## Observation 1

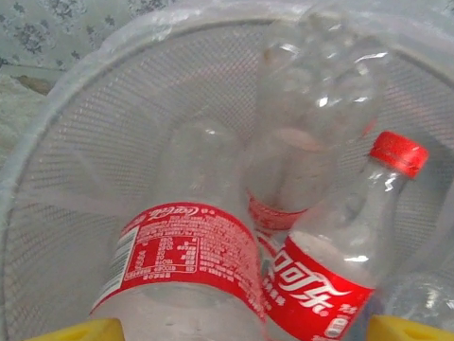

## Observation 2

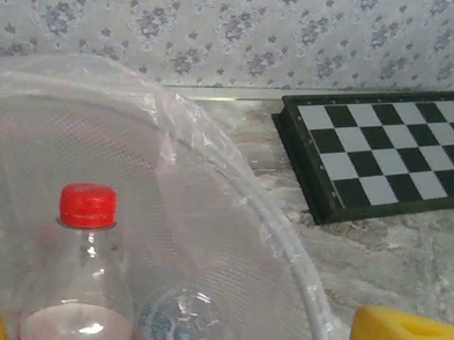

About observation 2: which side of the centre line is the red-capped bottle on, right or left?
Left
